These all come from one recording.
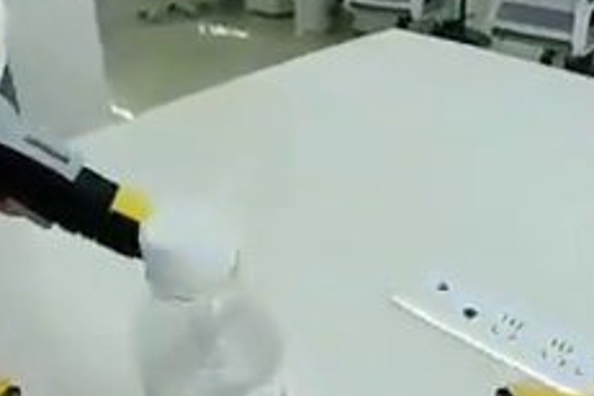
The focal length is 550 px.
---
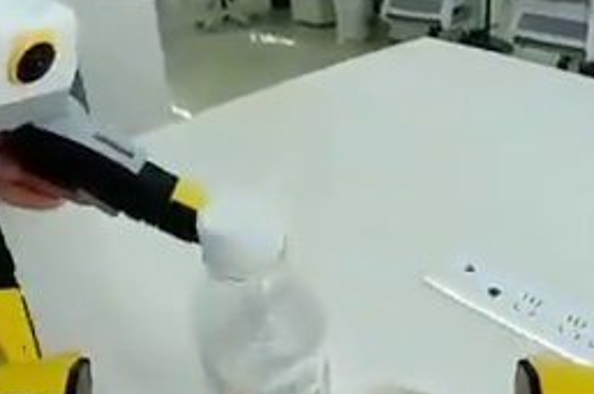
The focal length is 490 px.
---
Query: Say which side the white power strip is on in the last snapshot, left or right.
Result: right
